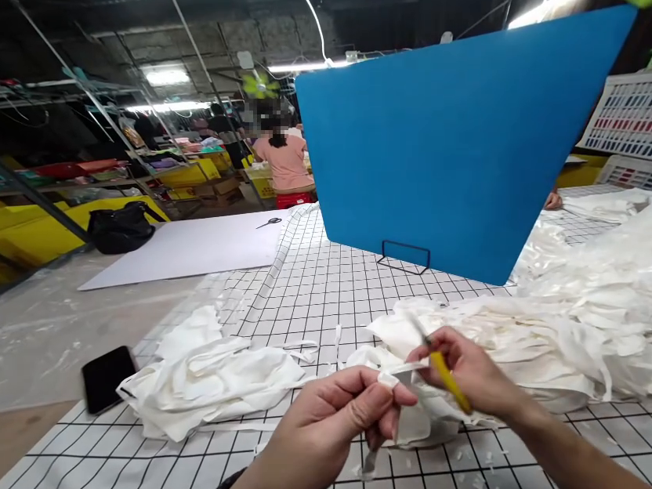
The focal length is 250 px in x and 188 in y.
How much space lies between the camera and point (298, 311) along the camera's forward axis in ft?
2.012

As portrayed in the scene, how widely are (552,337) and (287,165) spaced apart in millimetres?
2226

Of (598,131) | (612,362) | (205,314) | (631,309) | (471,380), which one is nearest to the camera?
(471,380)

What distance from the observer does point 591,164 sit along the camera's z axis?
1.284 metres

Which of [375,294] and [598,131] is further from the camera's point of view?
[598,131]

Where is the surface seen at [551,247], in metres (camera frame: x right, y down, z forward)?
(0.620, 0.008, 0.587)

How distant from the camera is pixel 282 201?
7.950 feet

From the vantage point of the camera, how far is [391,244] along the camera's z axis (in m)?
0.721

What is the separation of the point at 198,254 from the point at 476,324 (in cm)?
94.5

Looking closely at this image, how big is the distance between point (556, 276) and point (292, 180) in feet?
6.905

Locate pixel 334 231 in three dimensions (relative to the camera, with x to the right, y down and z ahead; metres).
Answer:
(0.036, -0.059, 0.869)

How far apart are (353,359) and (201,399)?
26.3 centimetres

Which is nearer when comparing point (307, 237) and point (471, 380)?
point (471, 380)

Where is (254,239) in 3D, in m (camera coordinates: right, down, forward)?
(-0.269, -0.023, 1.023)

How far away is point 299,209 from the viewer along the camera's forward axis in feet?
3.949

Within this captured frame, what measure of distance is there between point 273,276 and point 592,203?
46.04 inches

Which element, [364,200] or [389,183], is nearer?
[389,183]

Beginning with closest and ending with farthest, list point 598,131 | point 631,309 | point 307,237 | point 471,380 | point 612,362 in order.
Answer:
point 471,380
point 612,362
point 631,309
point 307,237
point 598,131

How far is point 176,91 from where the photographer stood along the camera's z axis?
603.8cm

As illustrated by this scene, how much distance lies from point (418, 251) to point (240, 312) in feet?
1.673

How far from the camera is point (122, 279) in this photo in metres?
0.911

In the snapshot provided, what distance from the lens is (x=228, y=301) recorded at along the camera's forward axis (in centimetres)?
69.6

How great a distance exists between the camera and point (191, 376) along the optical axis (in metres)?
0.467
